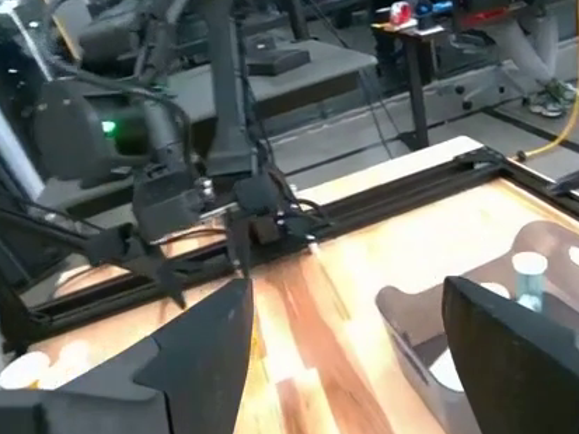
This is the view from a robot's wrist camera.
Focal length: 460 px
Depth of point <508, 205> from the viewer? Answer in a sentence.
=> The camera sees point <508, 205> at a depth of 604 millimetres.
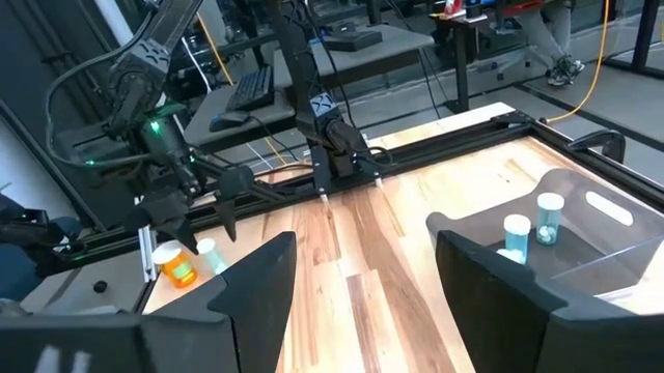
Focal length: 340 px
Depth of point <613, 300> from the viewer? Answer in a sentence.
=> The camera sees point <613, 300> at a depth of 338 millimetres.
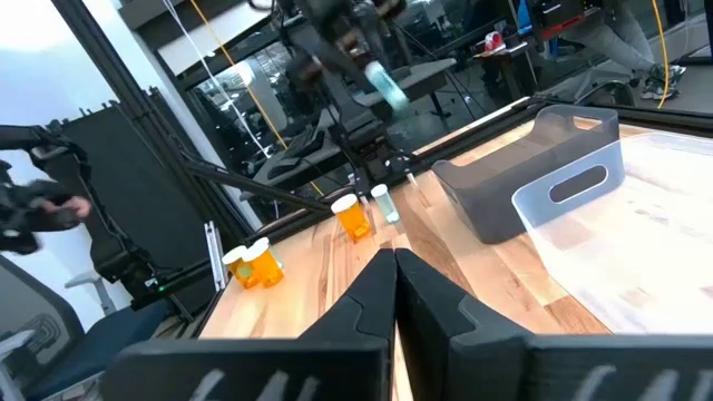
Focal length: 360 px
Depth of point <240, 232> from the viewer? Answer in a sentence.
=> The camera sees point <240, 232> at a depth of 781 millimetres.
